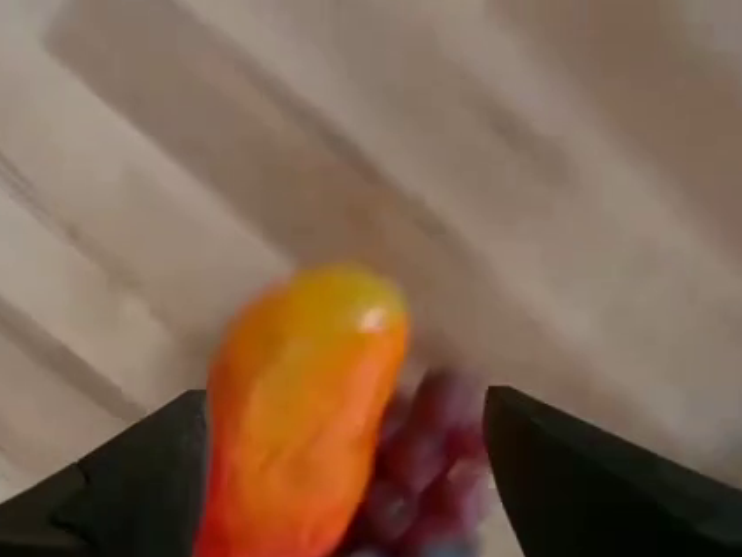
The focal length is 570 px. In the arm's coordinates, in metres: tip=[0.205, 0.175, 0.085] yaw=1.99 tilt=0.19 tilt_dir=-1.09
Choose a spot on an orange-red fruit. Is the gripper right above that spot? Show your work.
Orange-red fruit: at (295, 418)
Going straight down, the gripper lands at: (377, 322)
Offset right in the image ≈ -0.020 m
Offset up in the image ≈ -0.024 m
Image right, in the arm's axes = (cos(yaw), sin(yaw)) = (cos(1.99), sin(1.99)) = (-0.407, 0.913)
Image up, in the arm's axes = (-sin(yaw), cos(yaw)) = (-0.913, -0.407)
Move = offset right · image right + offset up · image up = -0.020 · (-0.407, 0.913) + (-0.024) · (-0.913, -0.407) = (0.030, -0.008) m
New position = tip + move = (0.205, 0.175) + (0.030, -0.008) = (0.235, 0.167) m
Length of the move = √(0.030² + (-0.008)²) = 0.031 m
Lined up (within 0.02 m)? 0.031 ≥ 0.02, so no
